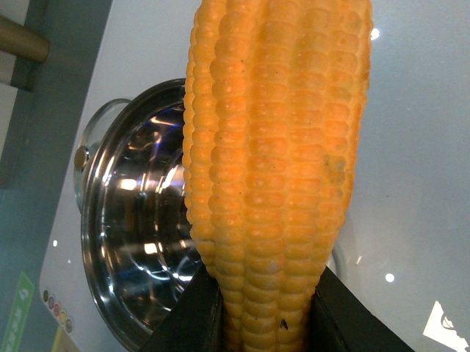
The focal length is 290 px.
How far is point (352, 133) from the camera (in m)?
0.07
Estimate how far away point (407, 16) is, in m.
0.28
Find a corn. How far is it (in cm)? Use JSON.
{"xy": [277, 70], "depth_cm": 6.5}
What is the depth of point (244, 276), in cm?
7.0
